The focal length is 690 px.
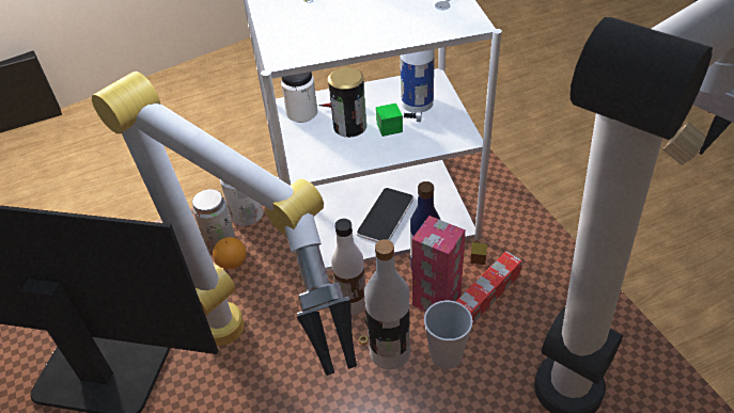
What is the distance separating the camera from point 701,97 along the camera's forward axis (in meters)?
1.022

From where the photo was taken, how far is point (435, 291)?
129.9cm

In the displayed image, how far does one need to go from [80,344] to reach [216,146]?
1.432 ft

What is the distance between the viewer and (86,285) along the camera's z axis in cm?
109.2

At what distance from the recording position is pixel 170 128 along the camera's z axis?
39.89 inches

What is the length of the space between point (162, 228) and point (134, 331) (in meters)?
0.303

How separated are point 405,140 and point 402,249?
25.4cm

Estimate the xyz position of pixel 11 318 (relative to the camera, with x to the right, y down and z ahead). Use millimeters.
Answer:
(-623, 196, 1217)

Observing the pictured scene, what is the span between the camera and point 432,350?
124.2cm

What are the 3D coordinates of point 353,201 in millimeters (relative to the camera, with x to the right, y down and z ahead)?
(-31, -12, 1571)

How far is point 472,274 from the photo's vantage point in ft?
4.659

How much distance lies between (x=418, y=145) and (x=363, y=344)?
39.1 centimetres

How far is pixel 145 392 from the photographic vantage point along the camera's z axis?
1.258 metres

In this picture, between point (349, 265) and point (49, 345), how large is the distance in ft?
2.022

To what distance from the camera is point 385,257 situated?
108.3 centimetres

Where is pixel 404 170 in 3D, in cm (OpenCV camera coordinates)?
(8.9, -8.6, 163.5)

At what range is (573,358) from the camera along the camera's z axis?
1087 mm
